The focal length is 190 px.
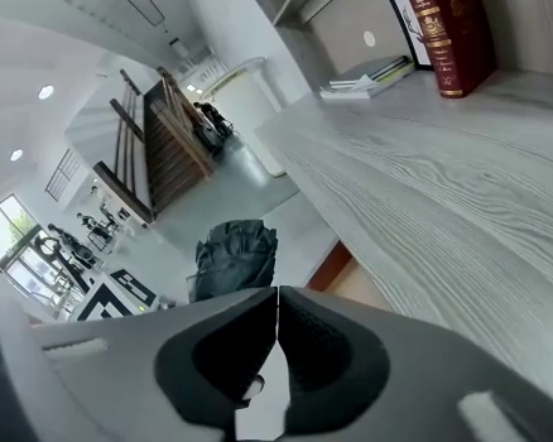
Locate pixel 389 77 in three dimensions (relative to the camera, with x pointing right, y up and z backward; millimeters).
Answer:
(297, 370, -369)

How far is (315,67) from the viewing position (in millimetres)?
673

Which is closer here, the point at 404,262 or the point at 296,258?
the point at 404,262

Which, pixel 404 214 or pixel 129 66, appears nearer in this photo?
pixel 404 214

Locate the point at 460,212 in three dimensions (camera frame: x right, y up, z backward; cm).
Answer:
(15.8, 0.3, -12.5)

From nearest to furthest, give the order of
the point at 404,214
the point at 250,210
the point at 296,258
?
the point at 404,214 < the point at 296,258 < the point at 250,210

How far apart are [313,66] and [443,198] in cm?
84.6

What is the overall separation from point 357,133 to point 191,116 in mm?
4279

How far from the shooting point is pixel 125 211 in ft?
10.320

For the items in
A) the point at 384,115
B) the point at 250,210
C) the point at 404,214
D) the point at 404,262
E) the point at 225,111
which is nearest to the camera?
the point at 404,262

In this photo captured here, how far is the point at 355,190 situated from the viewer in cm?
22.1

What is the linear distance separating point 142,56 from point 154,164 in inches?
85.37

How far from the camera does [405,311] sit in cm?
11.2

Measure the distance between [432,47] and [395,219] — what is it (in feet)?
0.999

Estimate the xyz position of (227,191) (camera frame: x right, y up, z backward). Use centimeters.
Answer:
(-52.4, 31.3, -199.3)

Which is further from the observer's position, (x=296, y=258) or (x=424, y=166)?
(x=296, y=258)

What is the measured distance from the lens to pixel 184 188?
2.988 meters

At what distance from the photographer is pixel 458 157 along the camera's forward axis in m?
0.153

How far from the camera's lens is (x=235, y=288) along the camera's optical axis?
7.68 inches

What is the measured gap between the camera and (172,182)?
3129 mm

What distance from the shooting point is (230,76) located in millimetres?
988

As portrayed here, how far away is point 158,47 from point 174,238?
145.62 inches

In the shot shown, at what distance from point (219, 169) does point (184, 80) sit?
3.330m
